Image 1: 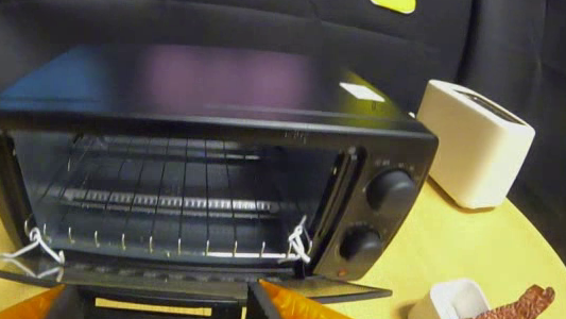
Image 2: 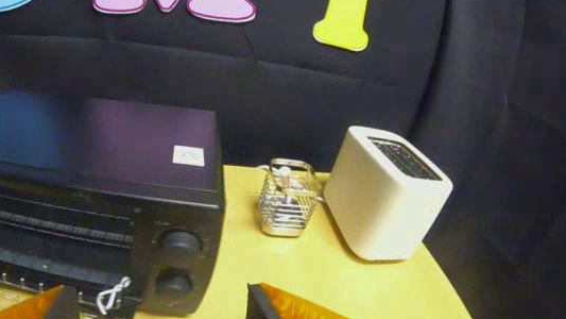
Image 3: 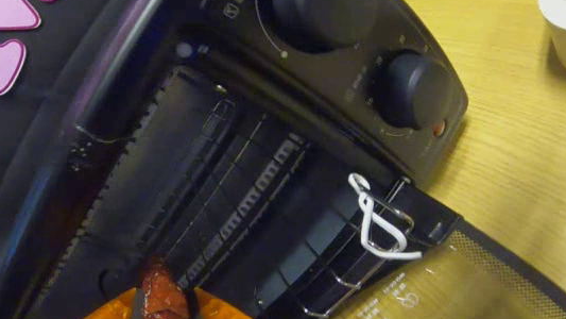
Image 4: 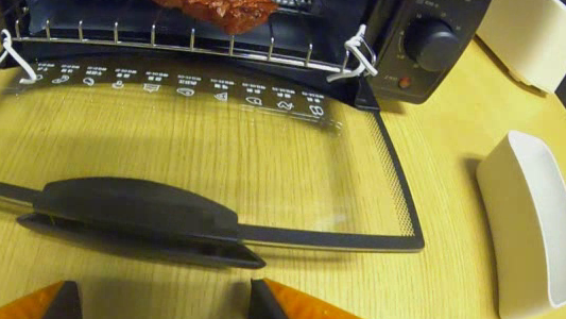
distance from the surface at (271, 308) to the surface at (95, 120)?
approx 0.164 m

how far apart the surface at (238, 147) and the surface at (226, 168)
Roughly 0.020 m in a straight line.

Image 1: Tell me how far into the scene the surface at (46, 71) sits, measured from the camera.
Depth: 0.237 m.

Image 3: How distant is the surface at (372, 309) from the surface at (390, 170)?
The distance is about 0.087 m.

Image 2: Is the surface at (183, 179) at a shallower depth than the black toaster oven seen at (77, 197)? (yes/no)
no

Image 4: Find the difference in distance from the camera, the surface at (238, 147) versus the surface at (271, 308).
That's about 0.087 m.

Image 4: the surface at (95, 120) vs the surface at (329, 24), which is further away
Probably the surface at (329, 24).

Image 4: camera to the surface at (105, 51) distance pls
Around 0.208 m.

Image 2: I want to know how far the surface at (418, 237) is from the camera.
Estimated at 0.524 m.

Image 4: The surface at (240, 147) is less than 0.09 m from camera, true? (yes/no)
no

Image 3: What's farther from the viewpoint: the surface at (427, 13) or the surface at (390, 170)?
the surface at (427, 13)

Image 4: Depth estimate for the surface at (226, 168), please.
Around 0.197 m.

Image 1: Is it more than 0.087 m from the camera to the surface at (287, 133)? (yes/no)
yes

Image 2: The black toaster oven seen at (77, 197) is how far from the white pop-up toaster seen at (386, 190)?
Roughly 0.400 m.

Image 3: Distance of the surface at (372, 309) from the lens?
Around 0.175 m.

